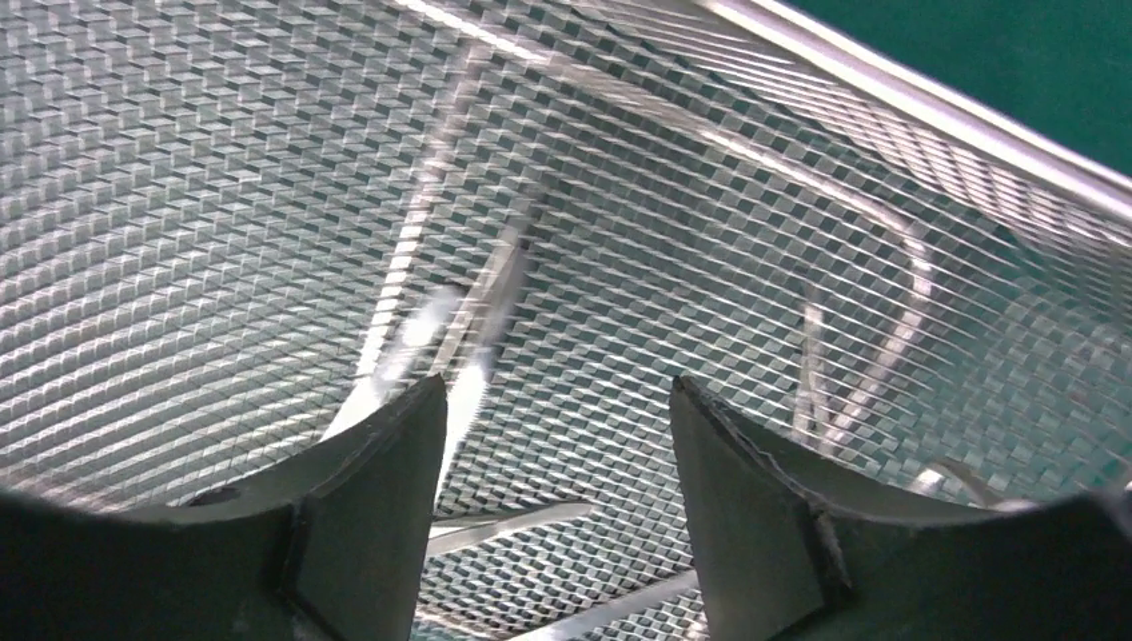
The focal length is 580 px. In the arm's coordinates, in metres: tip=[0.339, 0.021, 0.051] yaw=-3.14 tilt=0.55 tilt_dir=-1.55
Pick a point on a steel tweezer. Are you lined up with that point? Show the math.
Steel tweezer: at (467, 334)
Spot straight below the gripper: (560, 334)
Offset right in the image ~ -0.029 m
Offset up in the image ~ 0.000 m
Image right, in the arm's axes = (cos(yaw), sin(yaw)) = (cos(-3.14), sin(-3.14)) = (-1.000, -0.002)
Image up, in the arm's axes = (-sin(yaw), cos(yaw)) = (0.002, -1.000)
Move = offset right * image right + offset up * image up = -0.029 * (-1.000, -0.002) + 0.000 * (0.002, -1.000) = (0.029, 0.000) m
Goal = tip + move = (0.339, 0.021) + (0.029, 0.000) = (0.368, 0.021) m
Length of the move = sqrt(0.029**2 + 0.000**2) = 0.029 m
Lined up (within 0.02 m)? 0.029 >= 0.02, so no
